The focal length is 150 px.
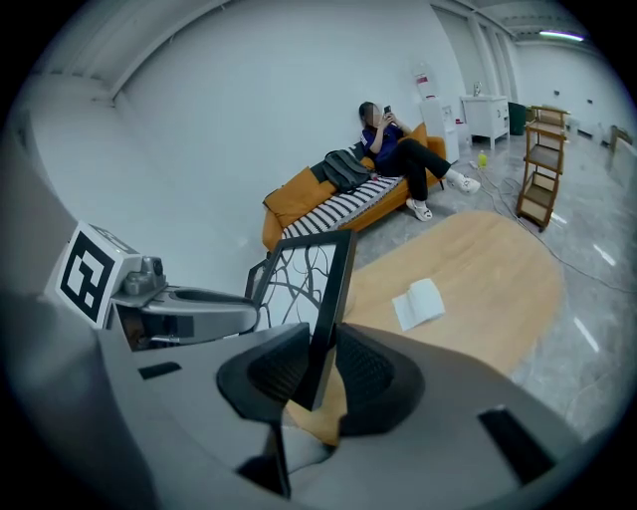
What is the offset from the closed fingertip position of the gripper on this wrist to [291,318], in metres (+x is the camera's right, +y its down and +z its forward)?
(-0.021, 0.006, 0.017)

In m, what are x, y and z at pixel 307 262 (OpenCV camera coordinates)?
(-0.014, 0.010, 0.138)

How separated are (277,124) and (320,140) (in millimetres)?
434

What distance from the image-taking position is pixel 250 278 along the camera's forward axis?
1670 millimetres

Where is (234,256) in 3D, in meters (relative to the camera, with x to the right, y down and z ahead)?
(-1.048, 0.063, 1.628)

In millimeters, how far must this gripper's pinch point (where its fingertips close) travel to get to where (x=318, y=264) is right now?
49

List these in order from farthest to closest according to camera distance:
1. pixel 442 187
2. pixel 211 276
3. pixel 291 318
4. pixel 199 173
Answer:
pixel 211 276, pixel 442 187, pixel 199 173, pixel 291 318

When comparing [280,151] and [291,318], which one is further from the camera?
[280,151]

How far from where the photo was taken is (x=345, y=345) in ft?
0.308

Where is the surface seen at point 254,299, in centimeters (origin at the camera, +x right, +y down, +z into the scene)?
(-7.2, 5.1, 14.7)

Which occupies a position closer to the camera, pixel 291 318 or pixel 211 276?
pixel 291 318

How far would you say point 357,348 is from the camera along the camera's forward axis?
80 millimetres

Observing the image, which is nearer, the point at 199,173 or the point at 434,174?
the point at 434,174

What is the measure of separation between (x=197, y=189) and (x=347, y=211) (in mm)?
1438

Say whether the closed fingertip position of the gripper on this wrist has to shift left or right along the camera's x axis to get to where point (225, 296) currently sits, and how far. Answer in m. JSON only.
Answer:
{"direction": "left", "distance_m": 0.107}

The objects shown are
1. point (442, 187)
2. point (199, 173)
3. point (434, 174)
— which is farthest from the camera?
point (442, 187)

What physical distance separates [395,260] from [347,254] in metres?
0.435

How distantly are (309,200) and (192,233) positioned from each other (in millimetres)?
1339

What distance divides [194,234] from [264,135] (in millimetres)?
1257

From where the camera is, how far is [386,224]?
49.90 inches

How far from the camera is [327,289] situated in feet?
0.396

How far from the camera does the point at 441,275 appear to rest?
375mm

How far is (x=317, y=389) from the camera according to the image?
0.095 m

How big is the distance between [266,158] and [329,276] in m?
1.486

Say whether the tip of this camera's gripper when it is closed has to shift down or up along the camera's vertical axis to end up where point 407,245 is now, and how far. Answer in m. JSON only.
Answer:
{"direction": "up", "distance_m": 0.074}

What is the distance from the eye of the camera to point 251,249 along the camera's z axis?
1.651 meters

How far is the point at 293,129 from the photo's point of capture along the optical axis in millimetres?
1123
